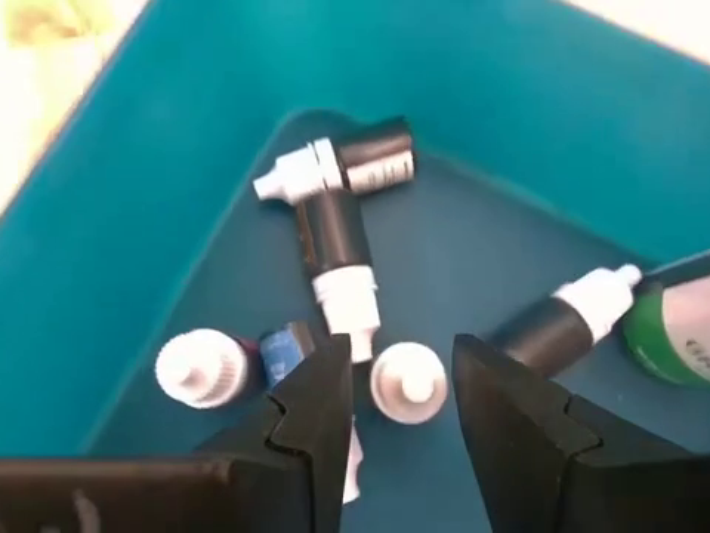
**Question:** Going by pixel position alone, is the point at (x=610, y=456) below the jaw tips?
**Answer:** Yes.

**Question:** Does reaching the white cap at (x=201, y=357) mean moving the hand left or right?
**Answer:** That's left.

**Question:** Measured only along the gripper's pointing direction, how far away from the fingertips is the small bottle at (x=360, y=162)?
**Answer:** About 4.5 cm, forward only.

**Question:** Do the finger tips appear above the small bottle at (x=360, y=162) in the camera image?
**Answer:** No.

